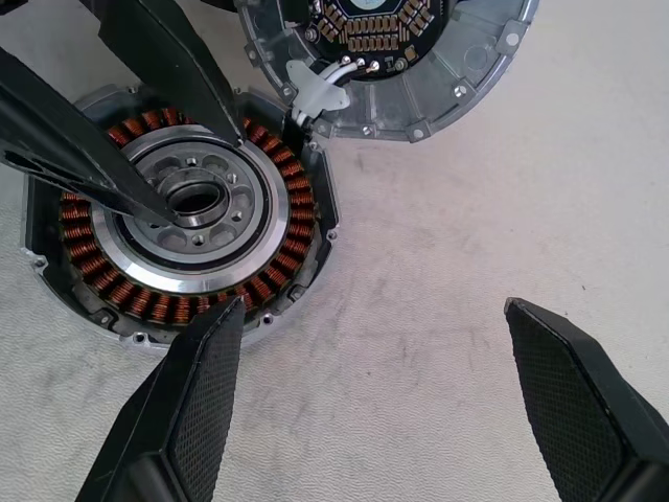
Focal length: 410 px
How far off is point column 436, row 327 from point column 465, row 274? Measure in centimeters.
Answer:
~2.4cm
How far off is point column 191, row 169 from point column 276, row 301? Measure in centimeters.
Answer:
~4.3cm
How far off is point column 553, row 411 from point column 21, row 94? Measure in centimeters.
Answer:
~11.2cm
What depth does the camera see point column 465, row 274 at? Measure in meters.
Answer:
Somewhere near 0.145m.
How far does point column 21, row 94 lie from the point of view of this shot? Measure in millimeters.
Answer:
Estimated at 71mm.
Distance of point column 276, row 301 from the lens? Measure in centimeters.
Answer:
Around 11.3cm.
